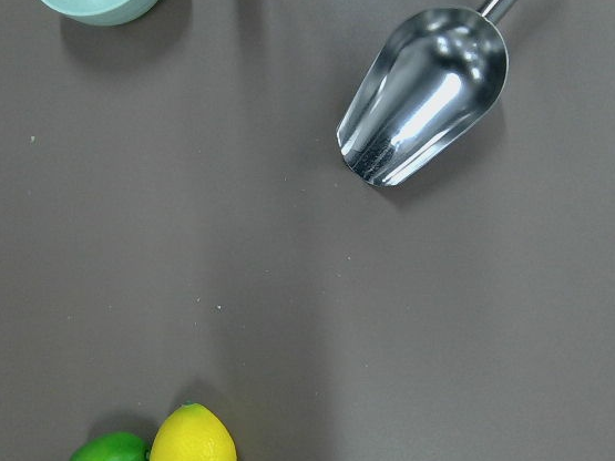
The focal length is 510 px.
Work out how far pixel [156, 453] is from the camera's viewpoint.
Roughly 0.382 m from the viewpoint.
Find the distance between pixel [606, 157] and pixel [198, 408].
approx 0.378 m
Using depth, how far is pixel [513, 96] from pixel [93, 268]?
About 0.395 m apart.
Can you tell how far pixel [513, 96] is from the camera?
About 0.425 m.
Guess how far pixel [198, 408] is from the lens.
The depth is 0.403 m.
